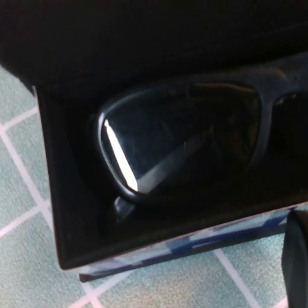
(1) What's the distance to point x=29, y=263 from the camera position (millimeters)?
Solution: It's 175 millimeters away.
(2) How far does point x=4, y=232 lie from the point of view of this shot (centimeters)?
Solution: 18.1 centimeters from the camera.
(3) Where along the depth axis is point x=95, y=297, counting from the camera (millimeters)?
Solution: Its depth is about 169 millimeters.
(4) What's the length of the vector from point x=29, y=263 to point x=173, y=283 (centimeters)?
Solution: Roughly 6.5 centimeters in a straight line.
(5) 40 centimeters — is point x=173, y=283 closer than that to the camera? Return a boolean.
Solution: true
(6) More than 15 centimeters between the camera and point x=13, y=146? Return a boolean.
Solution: true
